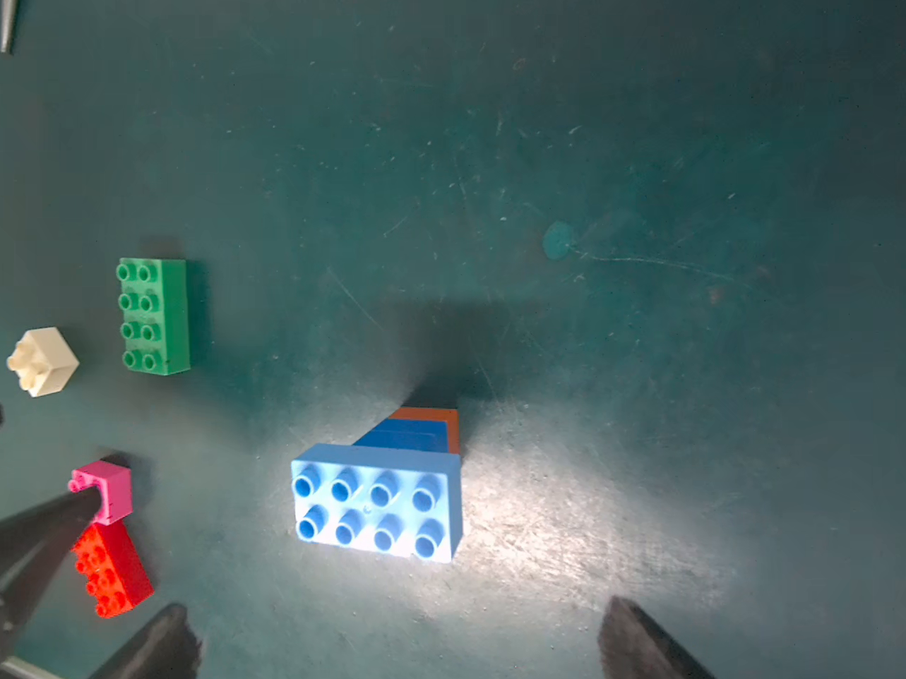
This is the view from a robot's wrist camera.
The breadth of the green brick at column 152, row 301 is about 4.1 cm.
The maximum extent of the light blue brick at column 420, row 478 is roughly 6.5 cm.
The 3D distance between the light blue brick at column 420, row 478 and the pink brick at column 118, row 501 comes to 26.5 cm.
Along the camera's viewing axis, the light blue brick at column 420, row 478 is 17.0 cm out.
